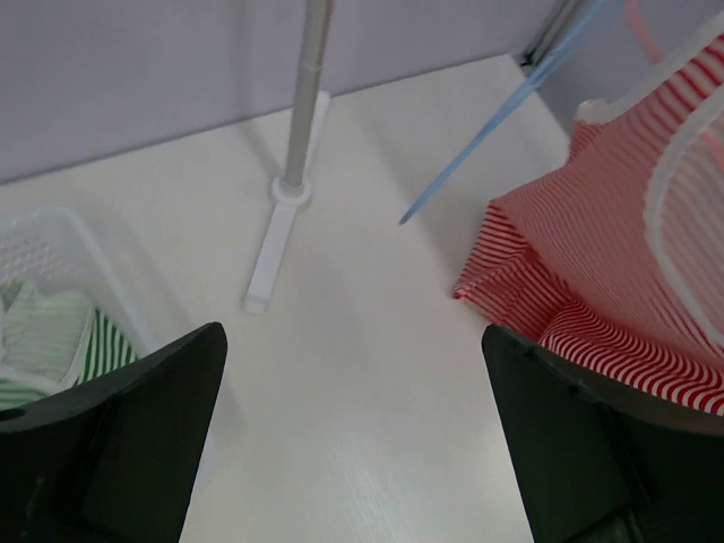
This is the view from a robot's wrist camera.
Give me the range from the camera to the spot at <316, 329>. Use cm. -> 57.8 cm
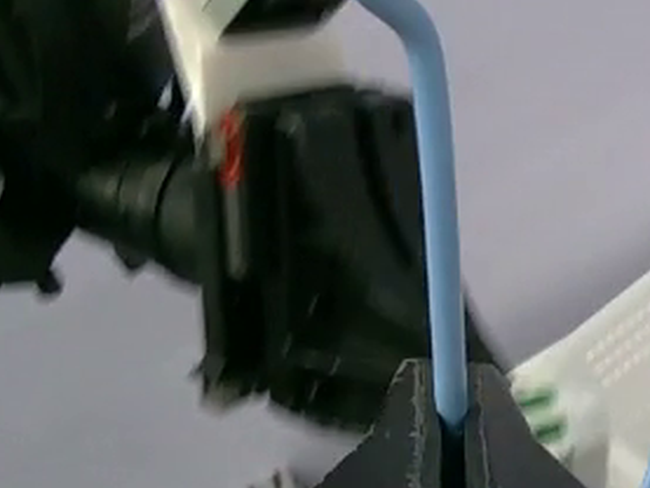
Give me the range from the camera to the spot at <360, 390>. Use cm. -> 28.5 cm
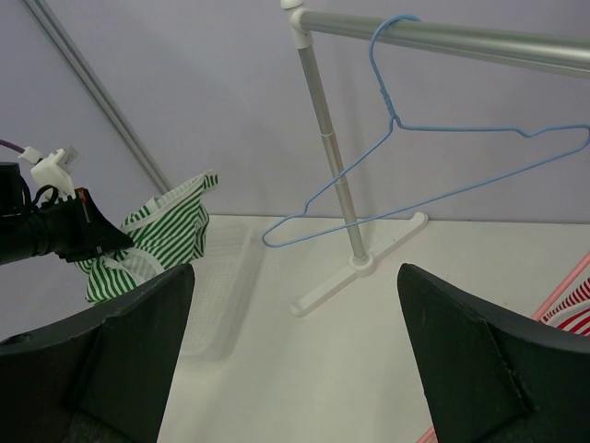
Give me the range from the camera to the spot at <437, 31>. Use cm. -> 26.7 cm
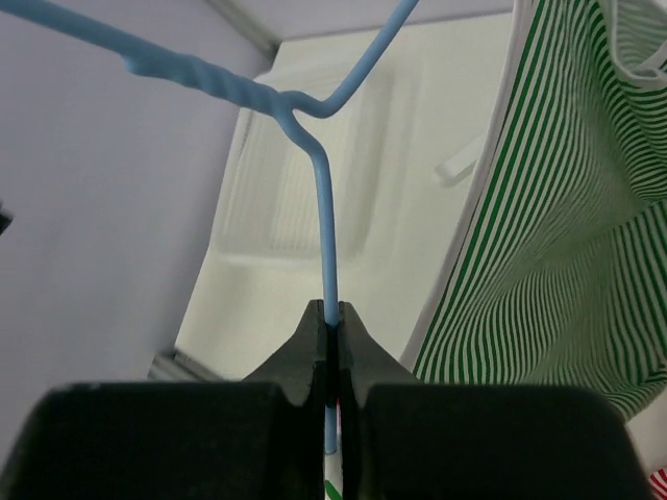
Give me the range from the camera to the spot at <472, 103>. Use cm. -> 60.9 cm
